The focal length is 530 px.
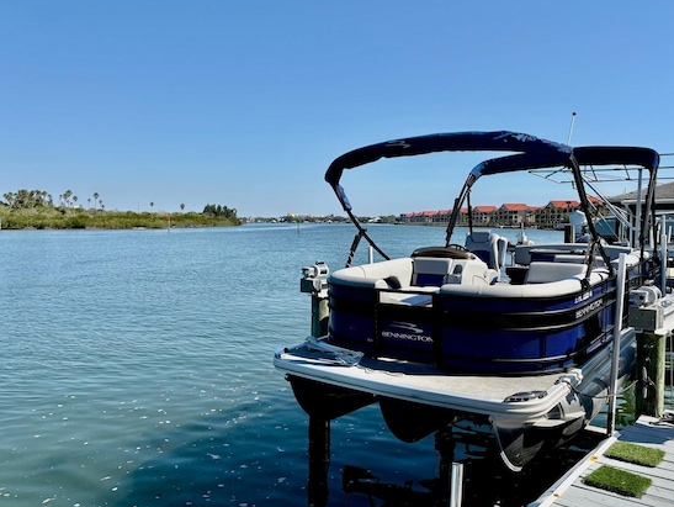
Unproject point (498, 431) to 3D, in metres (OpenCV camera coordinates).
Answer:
(1.53, 1.69, 5.18)

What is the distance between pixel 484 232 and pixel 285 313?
413 inches

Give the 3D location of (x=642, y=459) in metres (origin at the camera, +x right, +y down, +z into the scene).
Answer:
(3.15, 2.12, 5.69)

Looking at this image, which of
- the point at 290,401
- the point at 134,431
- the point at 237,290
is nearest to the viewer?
the point at 134,431

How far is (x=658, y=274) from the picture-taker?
461 inches

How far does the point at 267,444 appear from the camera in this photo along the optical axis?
8.61m

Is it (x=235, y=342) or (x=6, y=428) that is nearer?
(x=6, y=428)

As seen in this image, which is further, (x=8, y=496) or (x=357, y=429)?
(x=357, y=429)

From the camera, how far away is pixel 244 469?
304 inches

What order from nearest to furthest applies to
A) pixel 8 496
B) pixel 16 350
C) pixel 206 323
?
pixel 8 496 < pixel 16 350 < pixel 206 323

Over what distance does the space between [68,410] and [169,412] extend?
6.29ft

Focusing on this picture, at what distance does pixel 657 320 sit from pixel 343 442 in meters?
4.92

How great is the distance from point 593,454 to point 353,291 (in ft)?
10.3

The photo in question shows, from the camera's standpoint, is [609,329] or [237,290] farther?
[237,290]

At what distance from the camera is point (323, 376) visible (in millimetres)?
5823

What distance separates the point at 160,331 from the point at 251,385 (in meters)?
6.40

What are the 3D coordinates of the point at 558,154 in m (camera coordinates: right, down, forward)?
(2.44, -1.09, 5.97)

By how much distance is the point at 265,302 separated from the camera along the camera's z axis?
22.6m

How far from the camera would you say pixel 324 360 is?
20.5 feet

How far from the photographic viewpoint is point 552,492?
505cm

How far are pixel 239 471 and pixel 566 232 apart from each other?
2328cm

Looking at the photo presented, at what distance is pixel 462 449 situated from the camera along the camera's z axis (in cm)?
862

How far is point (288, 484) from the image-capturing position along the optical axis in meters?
7.32
